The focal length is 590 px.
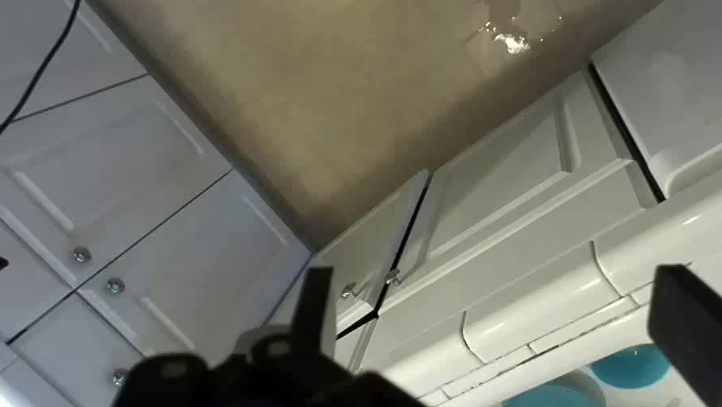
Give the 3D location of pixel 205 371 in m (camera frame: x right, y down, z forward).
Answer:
(-0.029, 0.031, 0.109)

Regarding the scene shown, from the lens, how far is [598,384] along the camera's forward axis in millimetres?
814

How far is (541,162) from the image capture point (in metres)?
0.945

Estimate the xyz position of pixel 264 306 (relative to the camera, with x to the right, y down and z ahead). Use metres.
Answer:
(-0.226, 0.243, 1.390)

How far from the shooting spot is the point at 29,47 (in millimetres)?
1295

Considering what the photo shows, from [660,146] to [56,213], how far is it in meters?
1.010

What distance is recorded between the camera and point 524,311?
597mm

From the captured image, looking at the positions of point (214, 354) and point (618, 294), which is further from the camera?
point (214, 354)

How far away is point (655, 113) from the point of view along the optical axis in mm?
761

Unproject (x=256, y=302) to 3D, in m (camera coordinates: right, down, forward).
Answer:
(-0.243, 0.230, 1.382)

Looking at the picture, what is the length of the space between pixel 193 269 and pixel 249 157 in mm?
483

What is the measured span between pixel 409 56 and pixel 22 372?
3.385ft

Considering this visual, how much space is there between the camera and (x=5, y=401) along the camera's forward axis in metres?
0.874

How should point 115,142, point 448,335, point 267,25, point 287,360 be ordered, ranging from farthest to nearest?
1. point 267,25
2. point 115,142
3. point 448,335
4. point 287,360

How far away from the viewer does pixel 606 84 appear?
3.468 ft

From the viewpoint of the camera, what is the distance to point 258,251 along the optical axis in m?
1.498

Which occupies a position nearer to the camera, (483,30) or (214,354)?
(214,354)

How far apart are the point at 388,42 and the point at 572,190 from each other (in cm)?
81.1

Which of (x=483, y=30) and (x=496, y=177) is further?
(x=483, y=30)

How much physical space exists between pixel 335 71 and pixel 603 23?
0.644 meters

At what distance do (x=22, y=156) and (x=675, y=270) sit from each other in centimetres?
121.8

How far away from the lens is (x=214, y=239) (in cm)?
139.9

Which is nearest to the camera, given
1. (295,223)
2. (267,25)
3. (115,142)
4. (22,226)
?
(22,226)
